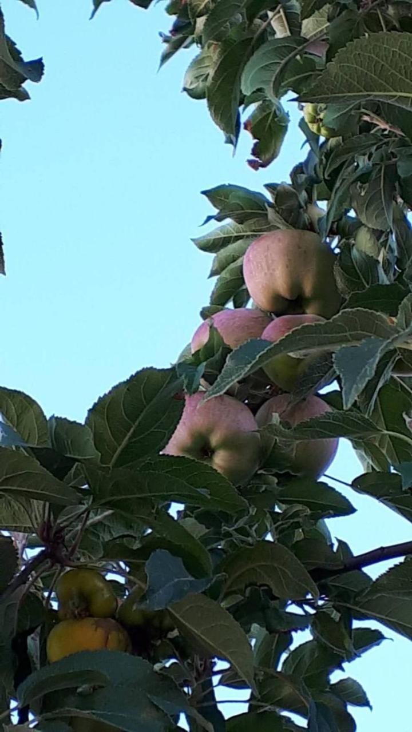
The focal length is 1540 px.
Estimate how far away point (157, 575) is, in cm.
81.0
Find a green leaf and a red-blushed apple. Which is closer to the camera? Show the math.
Green leaf: pixel (302, 343), depth ≈ 82.4 cm
Red-blushed apple: pixel (218, 436), depth ≈ 99.1 cm
Depths: 82.4 < 99.1
Answer: green leaf
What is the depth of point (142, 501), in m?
0.867
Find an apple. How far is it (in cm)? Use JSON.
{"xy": [292, 274], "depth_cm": 107.2}
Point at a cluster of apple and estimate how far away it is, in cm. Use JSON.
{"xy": [276, 313], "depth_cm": 110.1}
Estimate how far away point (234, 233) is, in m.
1.202
